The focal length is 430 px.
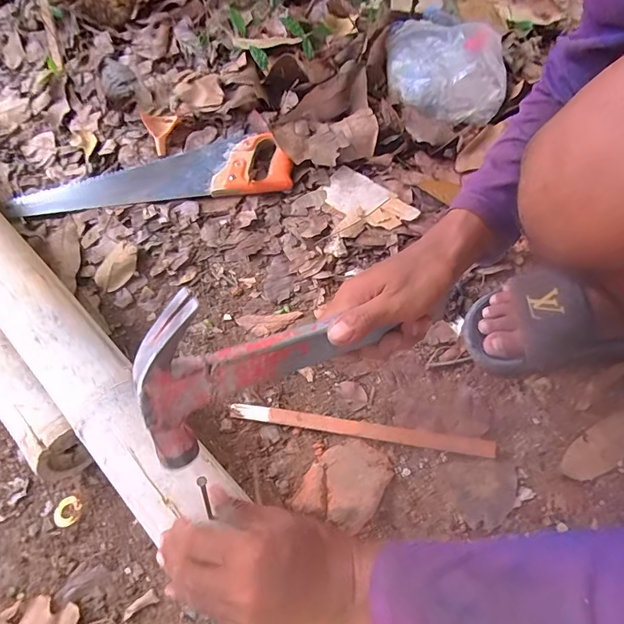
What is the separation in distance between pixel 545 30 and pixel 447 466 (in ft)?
2.60

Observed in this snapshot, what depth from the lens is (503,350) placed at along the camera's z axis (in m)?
0.52

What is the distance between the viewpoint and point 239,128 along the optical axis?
693mm

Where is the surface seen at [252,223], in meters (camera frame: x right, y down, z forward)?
(-0.091, -0.135, 0.650)

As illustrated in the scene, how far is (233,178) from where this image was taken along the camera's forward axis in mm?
653

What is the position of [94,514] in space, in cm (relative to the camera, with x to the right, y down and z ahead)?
(-24.4, 22.8, 48.6)

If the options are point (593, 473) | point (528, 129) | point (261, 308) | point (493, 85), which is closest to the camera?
point (528, 129)

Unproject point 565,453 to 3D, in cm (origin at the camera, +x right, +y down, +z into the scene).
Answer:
(28.5, 16.0, 48.1)

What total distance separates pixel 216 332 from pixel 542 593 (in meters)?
0.44

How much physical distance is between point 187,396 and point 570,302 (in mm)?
439

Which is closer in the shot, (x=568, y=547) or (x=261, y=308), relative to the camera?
(x=568, y=547)

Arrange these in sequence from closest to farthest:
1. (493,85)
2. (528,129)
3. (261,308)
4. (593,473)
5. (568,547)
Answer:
(568,547) < (528,129) < (593,473) < (261,308) < (493,85)

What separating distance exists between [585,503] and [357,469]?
0.24 m

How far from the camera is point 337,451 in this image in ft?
1.61

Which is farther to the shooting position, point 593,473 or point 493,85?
point 493,85

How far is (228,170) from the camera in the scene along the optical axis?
661mm

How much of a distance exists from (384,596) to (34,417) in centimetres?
38.9

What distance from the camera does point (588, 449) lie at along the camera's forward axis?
0.48 metres

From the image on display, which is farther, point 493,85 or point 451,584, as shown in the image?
point 493,85

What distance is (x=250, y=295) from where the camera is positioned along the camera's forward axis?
0.60 m

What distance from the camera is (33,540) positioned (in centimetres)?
47.6

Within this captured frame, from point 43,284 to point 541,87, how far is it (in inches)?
21.66

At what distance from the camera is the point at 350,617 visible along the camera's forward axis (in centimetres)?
31.7
